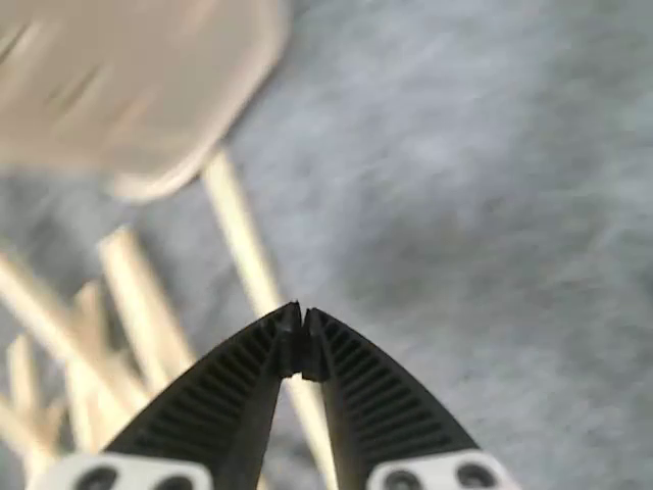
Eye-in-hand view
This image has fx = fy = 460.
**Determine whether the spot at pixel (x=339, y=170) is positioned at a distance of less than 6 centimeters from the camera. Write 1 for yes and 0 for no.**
0

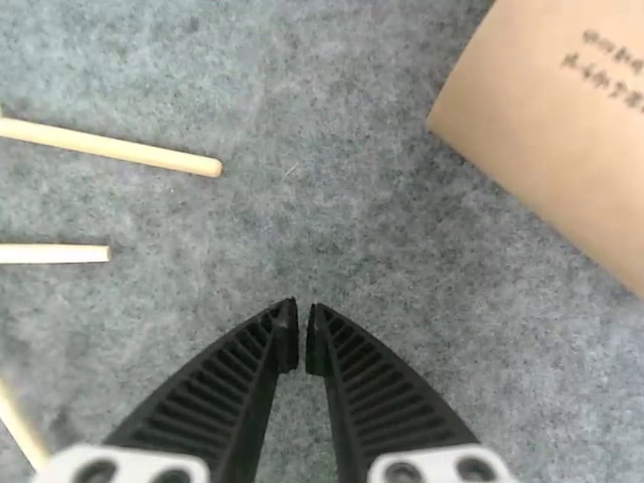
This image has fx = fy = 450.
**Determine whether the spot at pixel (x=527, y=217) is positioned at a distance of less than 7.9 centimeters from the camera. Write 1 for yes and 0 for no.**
0

